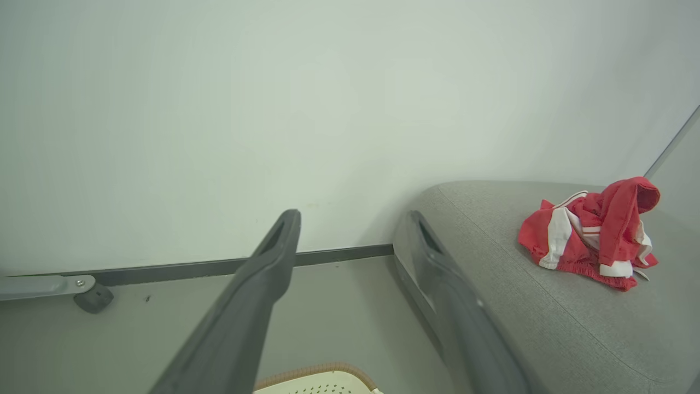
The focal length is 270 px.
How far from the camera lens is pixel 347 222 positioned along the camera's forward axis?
0.73 metres

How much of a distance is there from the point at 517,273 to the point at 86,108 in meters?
0.75

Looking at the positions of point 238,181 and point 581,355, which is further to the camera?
point 238,181

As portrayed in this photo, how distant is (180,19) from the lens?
369 mm

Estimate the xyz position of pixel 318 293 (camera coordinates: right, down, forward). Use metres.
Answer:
(-0.086, 0.217, 0.704)

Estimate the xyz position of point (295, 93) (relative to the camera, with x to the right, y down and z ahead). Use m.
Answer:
(-0.102, -0.217, 0.486)

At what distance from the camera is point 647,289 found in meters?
0.44

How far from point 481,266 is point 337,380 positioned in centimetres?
33.1

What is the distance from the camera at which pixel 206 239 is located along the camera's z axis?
1.986 feet

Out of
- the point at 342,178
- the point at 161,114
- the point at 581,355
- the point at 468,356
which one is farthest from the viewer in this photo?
the point at 342,178

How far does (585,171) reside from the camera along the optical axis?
3.274ft

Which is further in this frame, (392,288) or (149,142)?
(392,288)

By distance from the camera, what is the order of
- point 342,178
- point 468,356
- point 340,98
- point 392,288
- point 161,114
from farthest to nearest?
point 392,288 > point 342,178 > point 340,98 > point 161,114 > point 468,356

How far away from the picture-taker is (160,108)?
42.5 centimetres

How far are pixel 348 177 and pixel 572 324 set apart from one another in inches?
19.44

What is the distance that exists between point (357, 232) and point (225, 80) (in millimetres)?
496

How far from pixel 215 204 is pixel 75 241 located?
27.1 cm

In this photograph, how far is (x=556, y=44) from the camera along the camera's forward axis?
610 millimetres

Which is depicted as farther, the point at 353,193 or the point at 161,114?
the point at 353,193

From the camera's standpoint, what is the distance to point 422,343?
2.160 feet

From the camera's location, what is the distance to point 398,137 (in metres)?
0.62

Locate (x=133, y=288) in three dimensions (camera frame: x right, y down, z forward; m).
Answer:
(-0.497, 0.175, 0.588)

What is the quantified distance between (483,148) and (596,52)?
38.0cm
